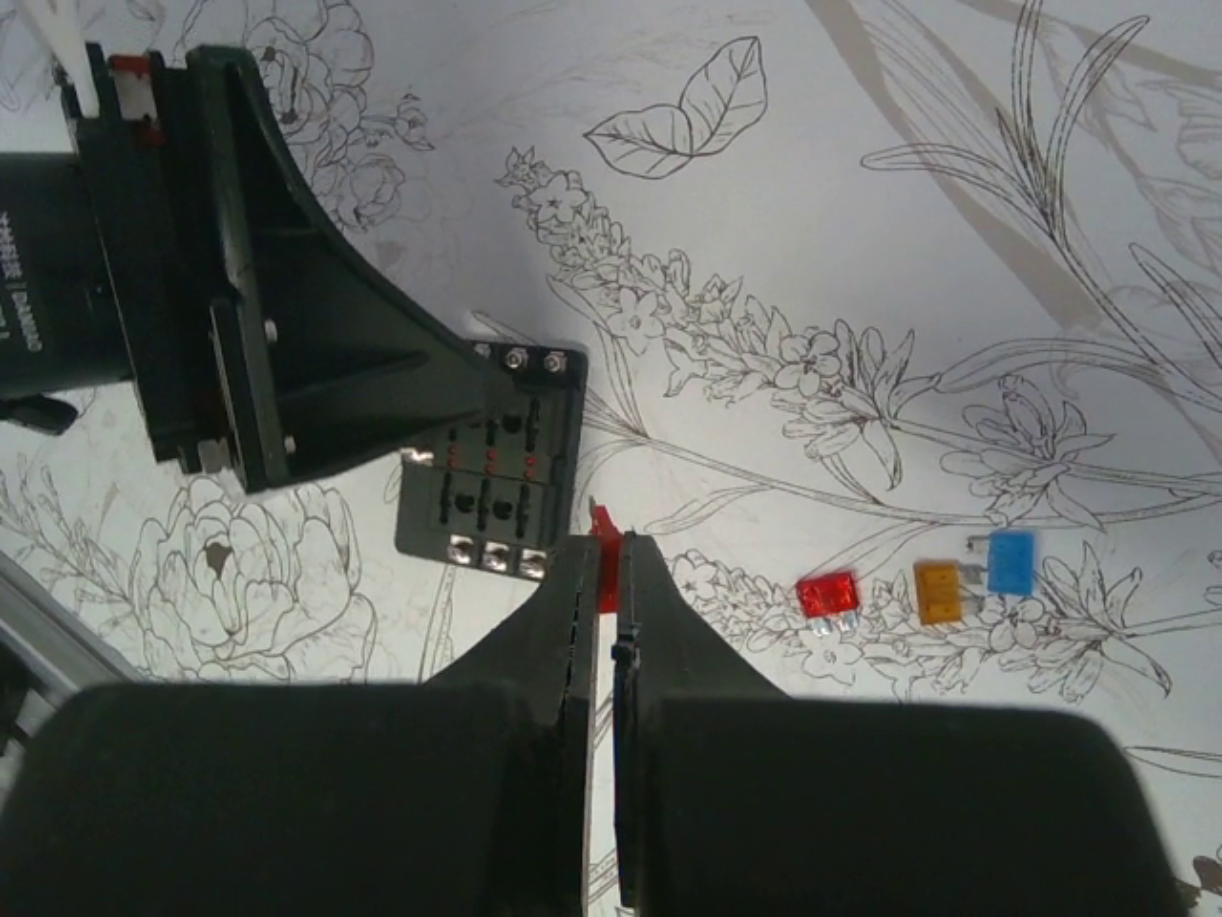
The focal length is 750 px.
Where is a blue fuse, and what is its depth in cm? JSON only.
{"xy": [1012, 545], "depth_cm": 22.8}
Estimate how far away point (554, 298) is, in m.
0.28
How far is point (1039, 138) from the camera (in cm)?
22.4
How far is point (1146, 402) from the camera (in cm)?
21.8
